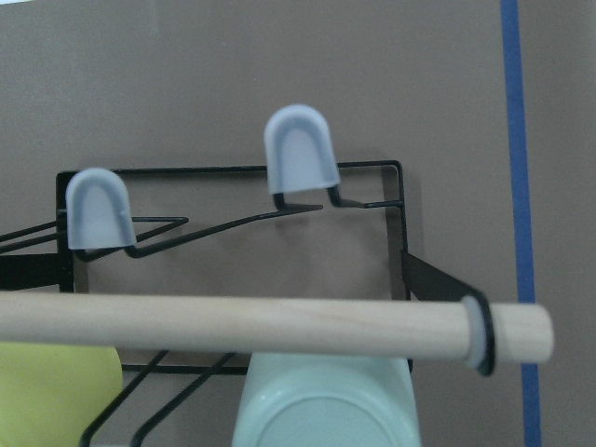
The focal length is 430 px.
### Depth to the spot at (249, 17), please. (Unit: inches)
11.4

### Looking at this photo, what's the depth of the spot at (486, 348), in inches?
3.9

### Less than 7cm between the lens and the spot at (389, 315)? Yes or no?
no

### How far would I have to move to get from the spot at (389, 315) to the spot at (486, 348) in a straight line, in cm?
2.3

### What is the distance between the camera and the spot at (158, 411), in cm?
29.5

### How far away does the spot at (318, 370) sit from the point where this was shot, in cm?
13.2

